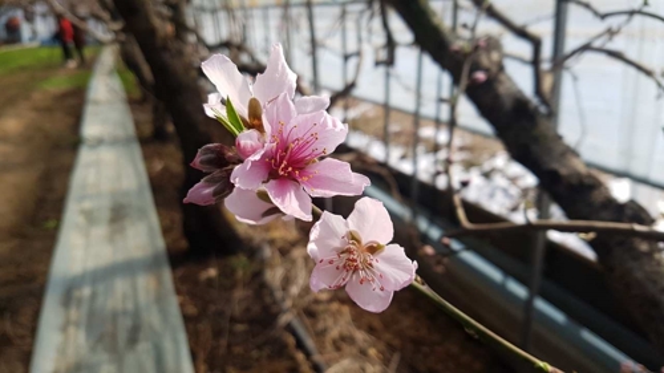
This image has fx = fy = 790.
**How far does the camera sit from the flowering twig seen at column 481, row 328? Tell me briefly.**
Estimated at 10.0 inches.

**Give me the depth of the pink peach blossom seen at column 299, row 158. Tell me briefly.**
Maybe 9.8 inches.

**Is point column 280, row 136 less than 20 inches out from the lens? (Y/N)**
Y.

**How much distance separates the camera from point column 286, row 194? Answer in a sentence.**
Its depth is about 9.4 inches.

